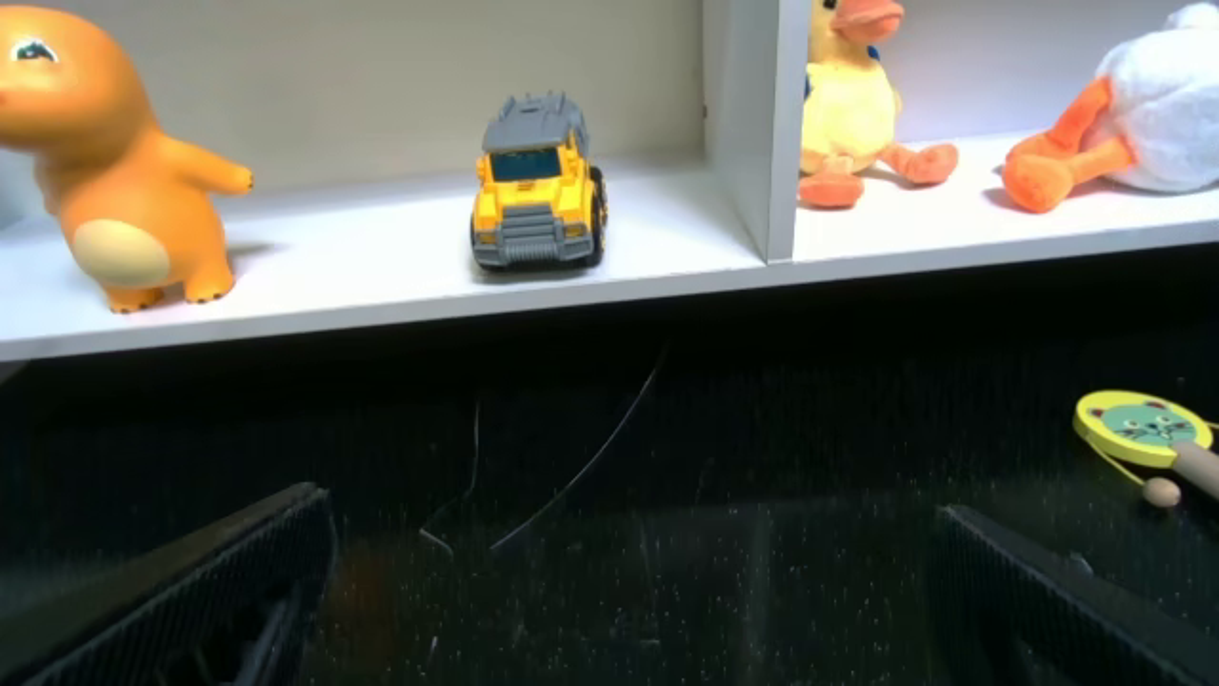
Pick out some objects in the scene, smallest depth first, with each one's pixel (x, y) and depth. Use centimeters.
1. yellow toy truck: [541, 199], 27.5 cm
2. orange dinosaur figurine: [130, 201], 28.1 cm
3. yellow rattle drum: [1139, 429], 28.2 cm
4. white plush toy: [1149, 117], 29.1 cm
5. yellow duck plush toy: [852, 107], 33.6 cm

